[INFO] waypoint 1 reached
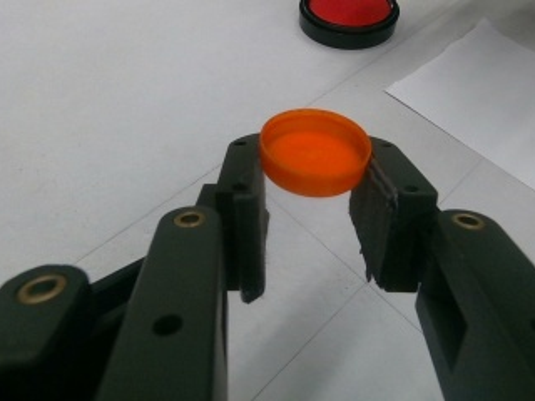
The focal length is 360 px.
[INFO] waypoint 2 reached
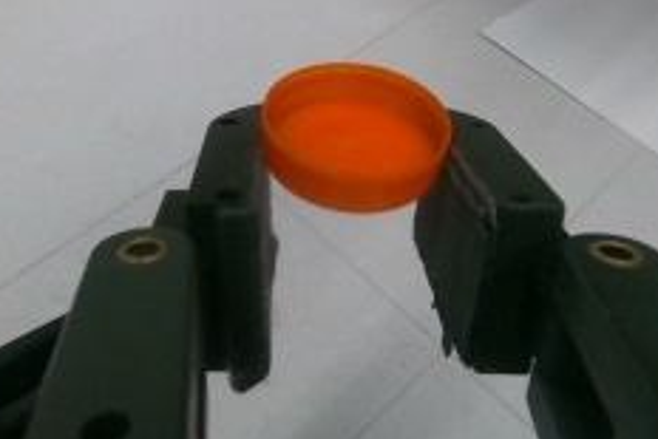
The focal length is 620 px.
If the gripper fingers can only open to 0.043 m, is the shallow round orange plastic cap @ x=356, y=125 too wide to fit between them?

No.

